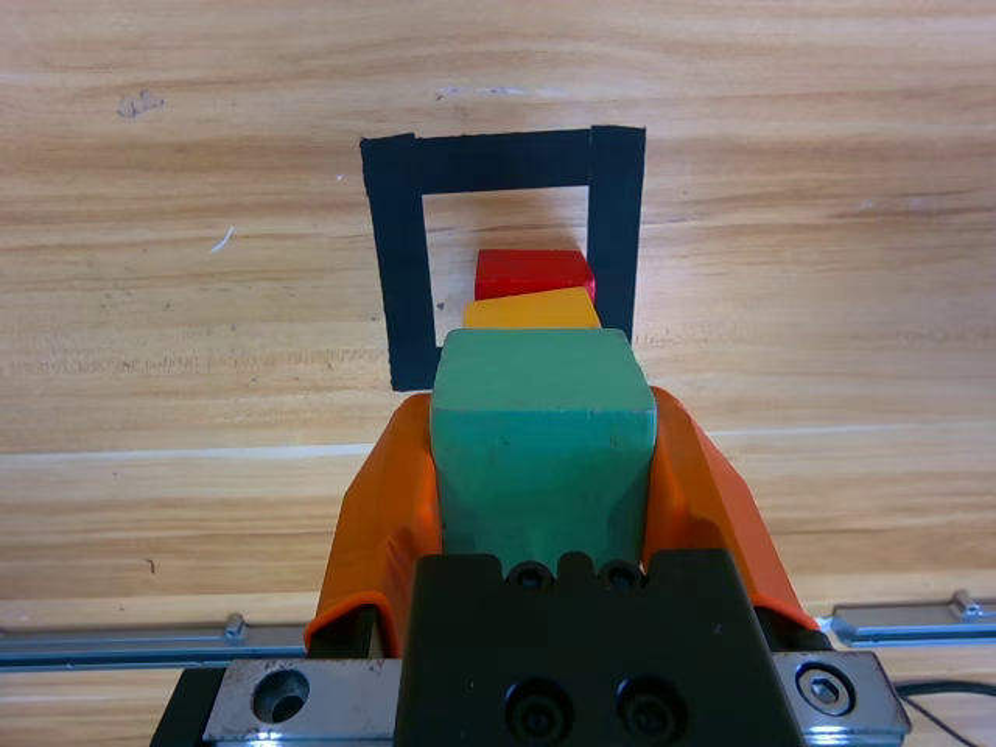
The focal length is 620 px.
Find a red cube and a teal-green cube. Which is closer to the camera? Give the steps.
Red cube: at (506, 271), depth: about 21.5 cm
Teal-green cube: at (545, 413), depth: about 11.1 cm
Compare the depths: 11.1 < 21.5
Answer: teal-green cube
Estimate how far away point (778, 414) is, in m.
0.27
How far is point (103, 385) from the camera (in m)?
0.27
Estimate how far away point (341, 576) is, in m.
0.09
